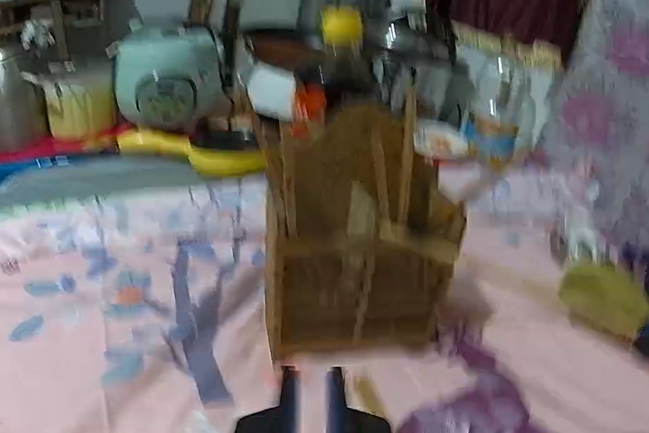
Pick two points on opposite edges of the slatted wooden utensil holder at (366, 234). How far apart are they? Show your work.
Real span ~ 19.9 cm
Opposite edges: (350, 103), (373, 346)
Span in pixels = sqrt((373 - 350)**2 + (346 - 103)**2) = 244 px
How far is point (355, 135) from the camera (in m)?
0.319
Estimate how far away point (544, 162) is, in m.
0.757
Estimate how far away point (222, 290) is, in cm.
41.1
